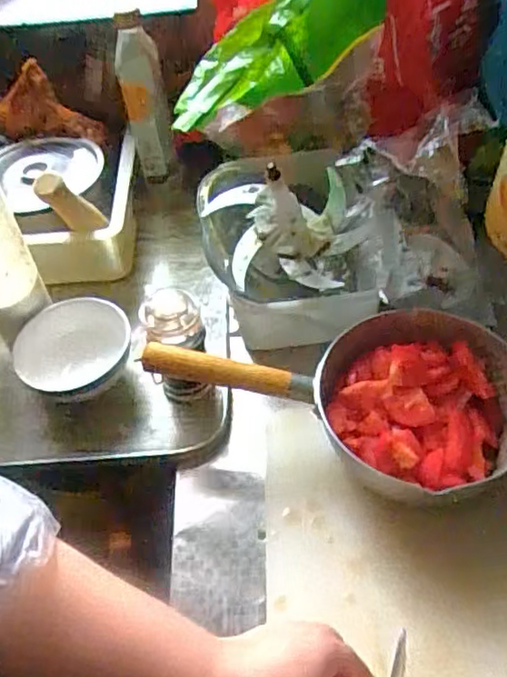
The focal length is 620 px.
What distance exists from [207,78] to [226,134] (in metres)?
0.218

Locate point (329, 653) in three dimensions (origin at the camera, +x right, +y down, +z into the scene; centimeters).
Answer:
(4.7, 19.7, 39.9)

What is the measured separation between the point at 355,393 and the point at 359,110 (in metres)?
0.366

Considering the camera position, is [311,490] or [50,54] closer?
[311,490]

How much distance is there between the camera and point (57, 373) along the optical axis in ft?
2.153

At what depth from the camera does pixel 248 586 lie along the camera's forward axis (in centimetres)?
53.6

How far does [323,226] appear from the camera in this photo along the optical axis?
0.665m

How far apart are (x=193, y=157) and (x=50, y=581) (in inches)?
24.20

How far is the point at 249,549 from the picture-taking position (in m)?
0.552

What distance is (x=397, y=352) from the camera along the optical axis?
0.568 meters

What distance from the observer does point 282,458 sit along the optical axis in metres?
0.589

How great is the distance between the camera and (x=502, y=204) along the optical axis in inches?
24.39

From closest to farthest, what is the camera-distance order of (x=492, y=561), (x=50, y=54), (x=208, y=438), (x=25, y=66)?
(x=492, y=561)
(x=208, y=438)
(x=25, y=66)
(x=50, y=54)

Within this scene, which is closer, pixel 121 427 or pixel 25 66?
pixel 121 427

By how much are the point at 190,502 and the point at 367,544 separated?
16.6cm

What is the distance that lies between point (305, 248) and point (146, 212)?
0.325 meters

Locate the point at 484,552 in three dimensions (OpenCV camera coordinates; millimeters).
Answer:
(190, 176, 522)

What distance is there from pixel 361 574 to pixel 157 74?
0.617m

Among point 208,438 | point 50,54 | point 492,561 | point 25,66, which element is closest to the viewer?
point 492,561

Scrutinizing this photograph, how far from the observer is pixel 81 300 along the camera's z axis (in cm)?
65.1

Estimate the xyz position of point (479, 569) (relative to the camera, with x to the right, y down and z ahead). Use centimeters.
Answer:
(18.4, 18.8, 51.6)

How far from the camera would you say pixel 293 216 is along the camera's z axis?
0.620 meters

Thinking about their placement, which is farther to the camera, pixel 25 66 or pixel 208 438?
pixel 25 66
